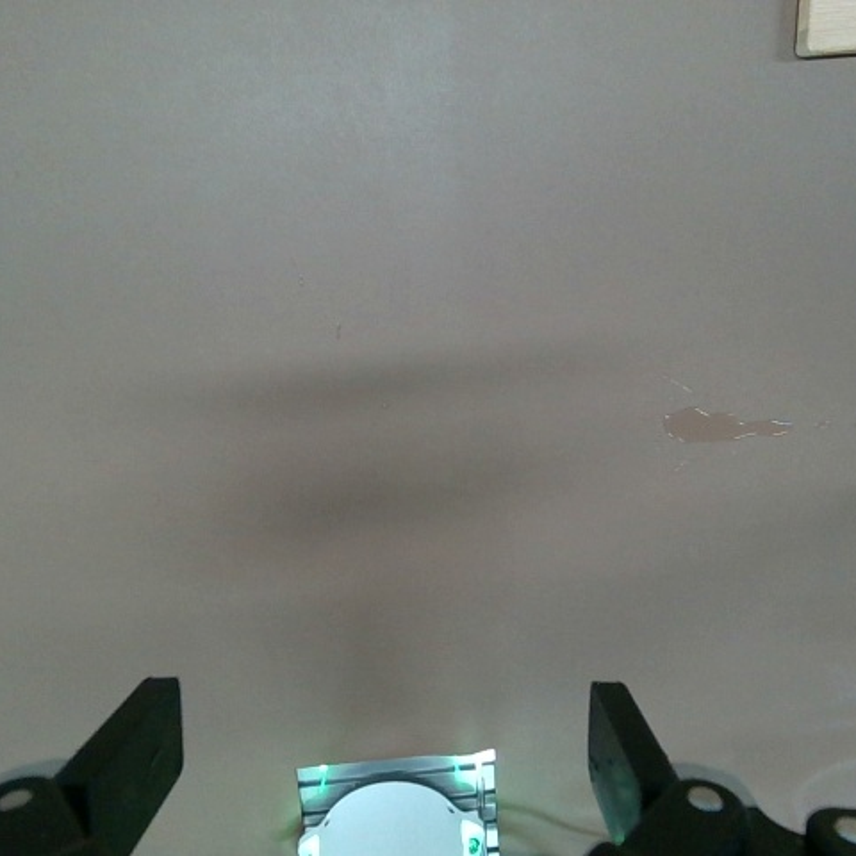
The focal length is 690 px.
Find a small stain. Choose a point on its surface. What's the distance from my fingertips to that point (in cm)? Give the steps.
Where the fingertips would meet: pixel (388, 697), depth ≈ 16.4 cm
Small stain: pixel (694, 427), depth ≈ 58.7 cm
Forward = object depth - fingertip depth = 58.7 - 16.4 = 42.3 cm
Right of the fingertips ≈ 23.4 cm
Down from the fingertips ≈ -7.0 cm
Distance = √(forward² + right² + down²) = √(42.3² + 23.4² + (-7.0)²) = 48.8 cm
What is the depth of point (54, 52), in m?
0.47
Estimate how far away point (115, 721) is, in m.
0.13
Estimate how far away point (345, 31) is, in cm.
47.6
